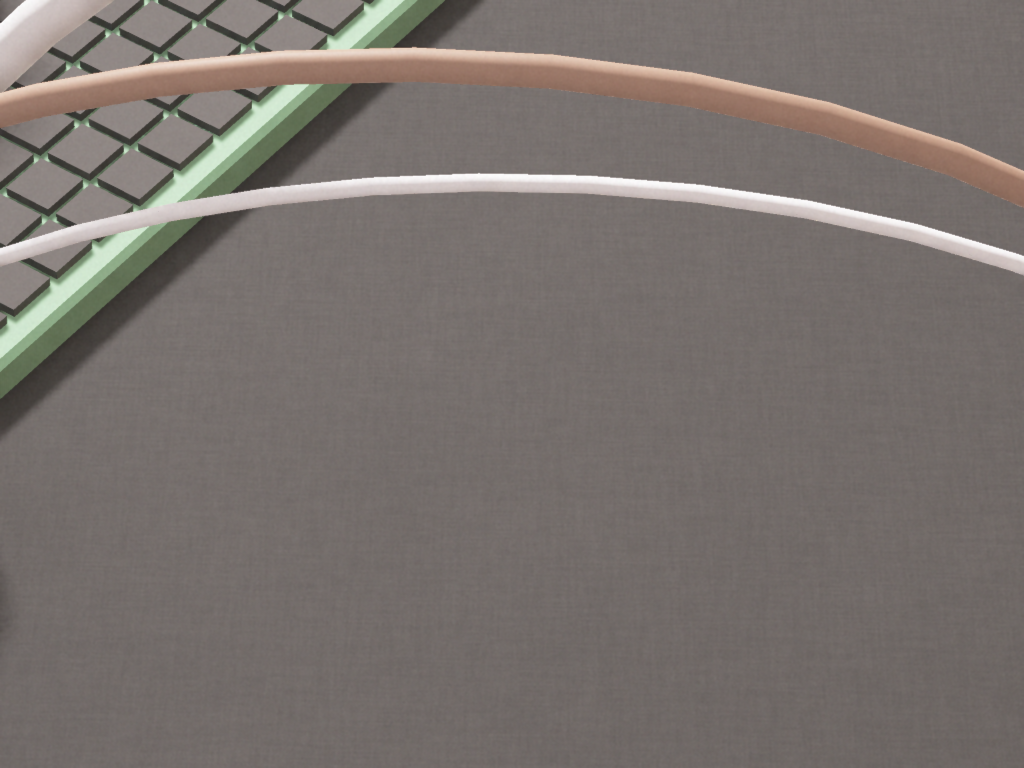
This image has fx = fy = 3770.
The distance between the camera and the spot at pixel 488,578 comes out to 1.028 meters.
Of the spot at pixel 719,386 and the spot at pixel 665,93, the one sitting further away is the spot at pixel 719,386.
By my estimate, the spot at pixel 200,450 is 1.060 meters from the camera.
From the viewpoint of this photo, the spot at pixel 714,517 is 1.045 meters away.
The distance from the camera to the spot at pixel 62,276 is 1.088 meters.
